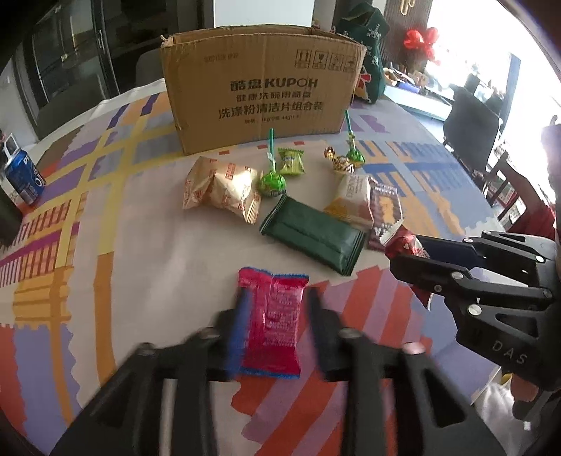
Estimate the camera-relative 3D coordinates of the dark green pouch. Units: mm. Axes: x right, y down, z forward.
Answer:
(30, 0, 183)
